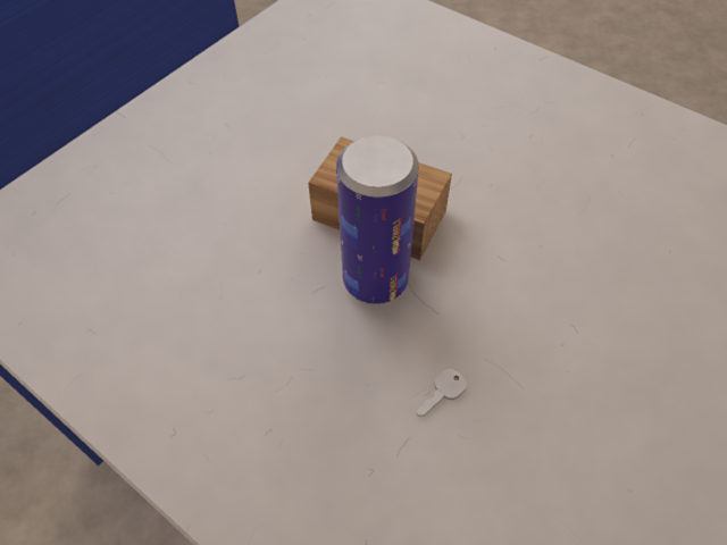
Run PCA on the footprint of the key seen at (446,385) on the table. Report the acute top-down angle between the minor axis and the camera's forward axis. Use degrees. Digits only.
43

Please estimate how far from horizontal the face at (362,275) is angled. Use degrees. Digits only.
90

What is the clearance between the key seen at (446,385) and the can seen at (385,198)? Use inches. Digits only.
2.8

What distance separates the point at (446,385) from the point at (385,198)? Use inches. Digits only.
5.9

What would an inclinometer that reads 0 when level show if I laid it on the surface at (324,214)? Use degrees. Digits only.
90

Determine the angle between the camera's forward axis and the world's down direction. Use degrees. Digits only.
35

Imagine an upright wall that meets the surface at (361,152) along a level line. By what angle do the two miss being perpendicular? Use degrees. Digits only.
0

